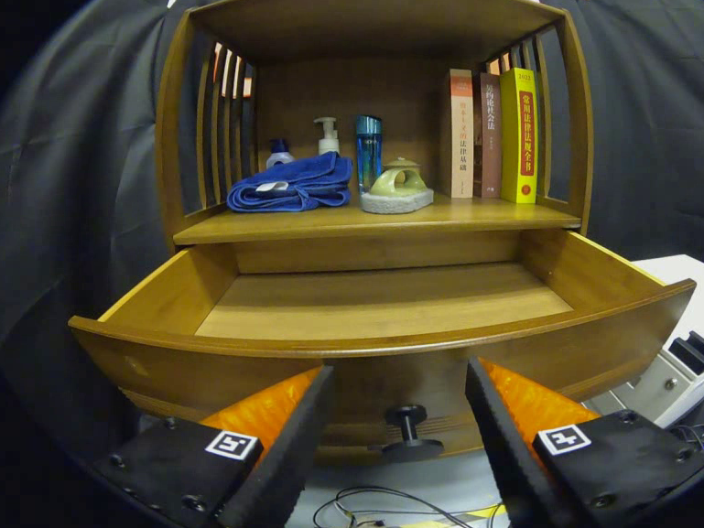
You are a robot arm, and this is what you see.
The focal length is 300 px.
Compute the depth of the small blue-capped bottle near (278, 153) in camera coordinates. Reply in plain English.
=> From the viewpoint of this photo, the small blue-capped bottle near (278, 153) is 24.2 inches away.
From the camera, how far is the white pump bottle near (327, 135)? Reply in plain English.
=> From the look of it, the white pump bottle near (327, 135) is 23.8 inches from the camera.
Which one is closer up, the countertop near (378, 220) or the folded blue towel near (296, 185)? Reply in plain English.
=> Of the countertop near (378, 220) and the folded blue towel near (296, 185), the shallower in depth is the countertop.
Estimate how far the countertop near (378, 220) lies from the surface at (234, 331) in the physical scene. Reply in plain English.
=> The actual distance between the surface at (234, 331) and the countertop near (378, 220) is close to 9.9 inches.
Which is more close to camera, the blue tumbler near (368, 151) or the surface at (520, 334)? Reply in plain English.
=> Of the two, the blue tumbler near (368, 151) and the surface at (520, 334), the one nearest the camera is the surface at (520, 334).
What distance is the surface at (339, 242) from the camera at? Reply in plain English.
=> In this image, the depth of the surface at (339, 242) is roughly 19.1 inches.
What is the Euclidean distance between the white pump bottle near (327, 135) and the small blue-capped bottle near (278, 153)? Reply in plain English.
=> The vector from the white pump bottle near (327, 135) to the small blue-capped bottle near (278, 153) has a length of 4.6 inches.
